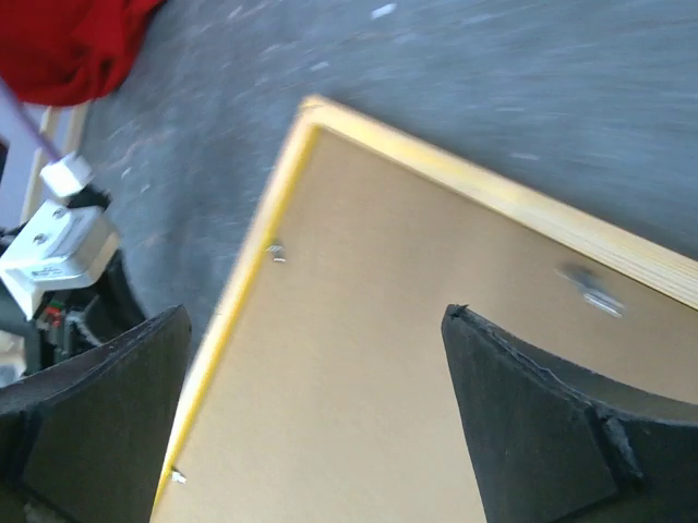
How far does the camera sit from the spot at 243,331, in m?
0.341
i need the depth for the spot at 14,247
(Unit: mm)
247
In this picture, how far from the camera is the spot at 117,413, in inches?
3.7
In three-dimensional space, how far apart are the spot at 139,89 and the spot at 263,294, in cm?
30.0
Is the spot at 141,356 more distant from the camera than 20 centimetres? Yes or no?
no
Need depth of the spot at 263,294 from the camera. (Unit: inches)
13.0
